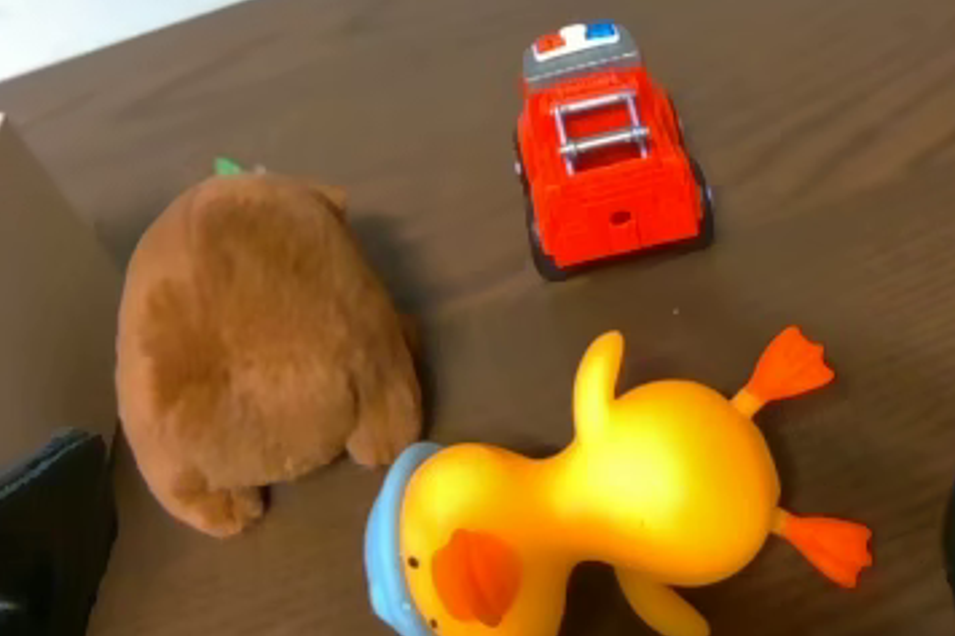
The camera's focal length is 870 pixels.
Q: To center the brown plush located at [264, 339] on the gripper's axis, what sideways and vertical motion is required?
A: 2.8in left, 2.6in down
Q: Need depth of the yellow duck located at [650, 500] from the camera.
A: approx. 8.0in
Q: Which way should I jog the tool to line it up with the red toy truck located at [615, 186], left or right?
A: right
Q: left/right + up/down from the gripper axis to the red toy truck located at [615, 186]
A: 1.2in right, 1.7in down
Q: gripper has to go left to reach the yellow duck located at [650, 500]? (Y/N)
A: N
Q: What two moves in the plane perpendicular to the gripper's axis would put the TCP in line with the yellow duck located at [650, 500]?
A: 1.2in right, 3.1in down
